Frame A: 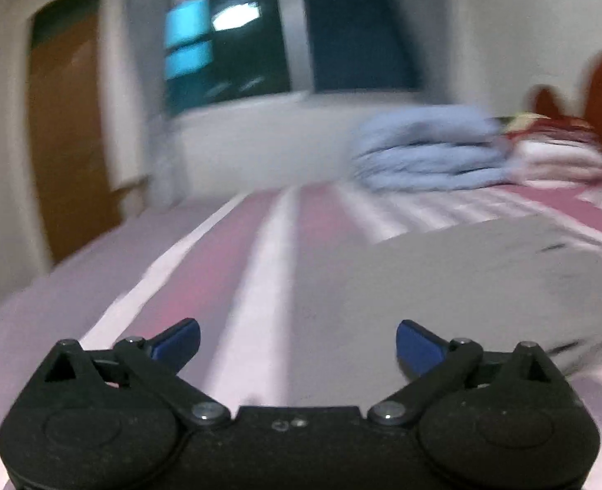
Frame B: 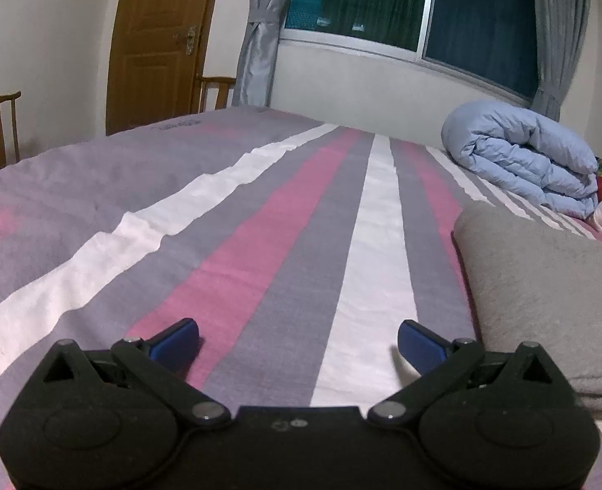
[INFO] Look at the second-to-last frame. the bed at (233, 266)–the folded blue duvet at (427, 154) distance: 68 cm
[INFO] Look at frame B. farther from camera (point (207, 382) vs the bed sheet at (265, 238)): The bed sheet at (265, 238)
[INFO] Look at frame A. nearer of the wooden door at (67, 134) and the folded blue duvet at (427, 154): The folded blue duvet
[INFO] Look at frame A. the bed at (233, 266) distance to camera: 47 cm
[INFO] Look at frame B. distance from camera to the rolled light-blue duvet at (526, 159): 69 cm
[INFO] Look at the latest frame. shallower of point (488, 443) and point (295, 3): Point (488, 443)
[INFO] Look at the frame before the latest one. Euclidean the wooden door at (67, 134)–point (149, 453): 225 cm
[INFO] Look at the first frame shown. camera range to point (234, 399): 20 cm
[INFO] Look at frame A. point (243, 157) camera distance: 169 cm
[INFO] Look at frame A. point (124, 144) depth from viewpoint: 158 cm
